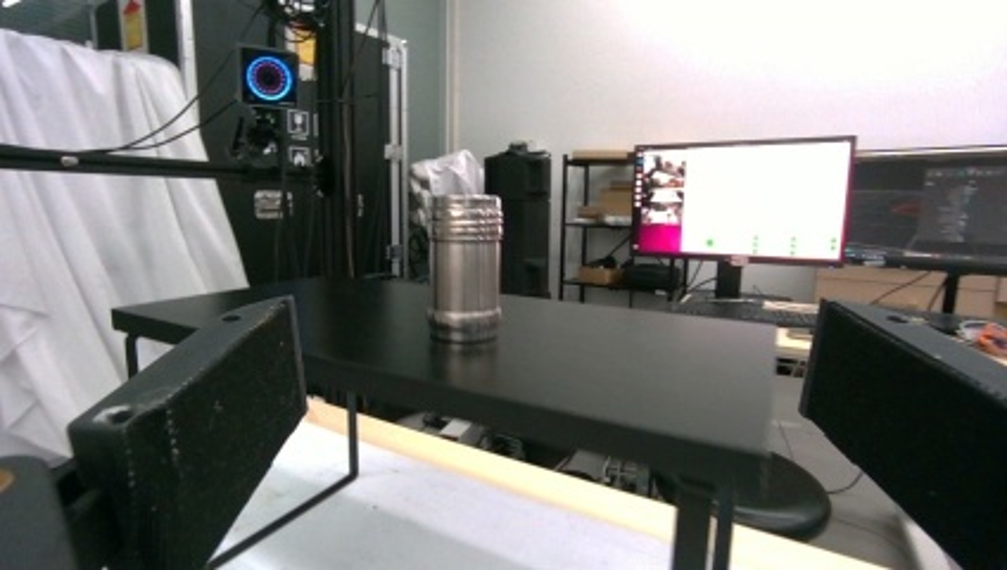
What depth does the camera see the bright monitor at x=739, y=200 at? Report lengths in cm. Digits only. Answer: 153.9
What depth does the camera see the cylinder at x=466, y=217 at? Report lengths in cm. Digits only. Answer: 27.2
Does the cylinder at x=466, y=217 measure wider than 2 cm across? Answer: yes
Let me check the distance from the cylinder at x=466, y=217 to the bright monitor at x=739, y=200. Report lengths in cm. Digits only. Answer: 147.6
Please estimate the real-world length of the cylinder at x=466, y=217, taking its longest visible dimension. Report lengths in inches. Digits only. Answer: 3.1
